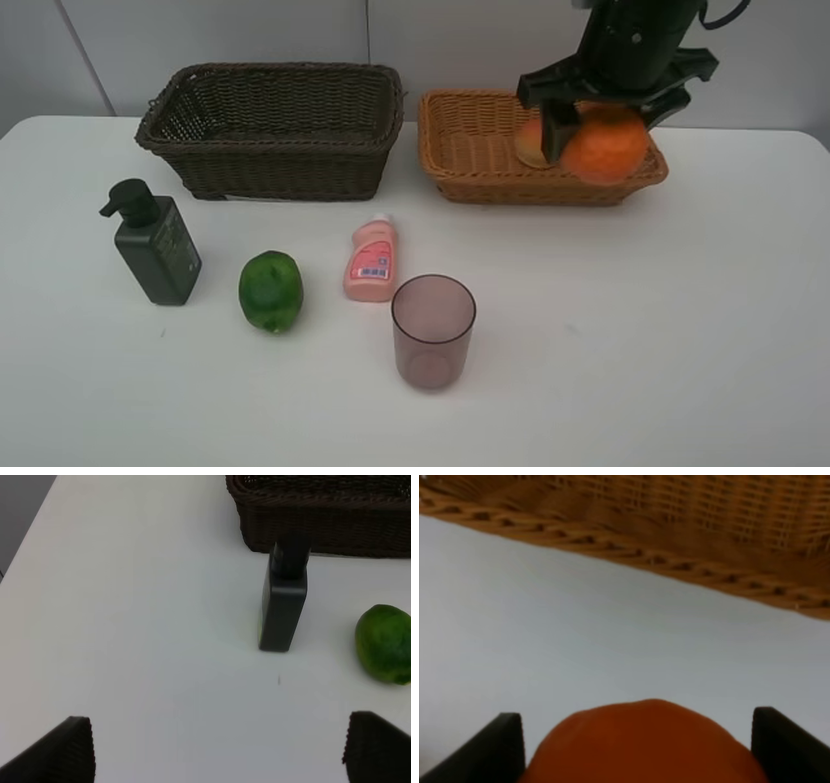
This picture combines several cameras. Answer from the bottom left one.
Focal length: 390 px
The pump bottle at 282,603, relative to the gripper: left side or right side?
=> Right.
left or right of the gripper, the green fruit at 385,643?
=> Right.
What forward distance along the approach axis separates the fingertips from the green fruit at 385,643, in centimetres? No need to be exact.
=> 24 cm.
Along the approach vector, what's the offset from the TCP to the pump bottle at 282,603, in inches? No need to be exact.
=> 9 in.
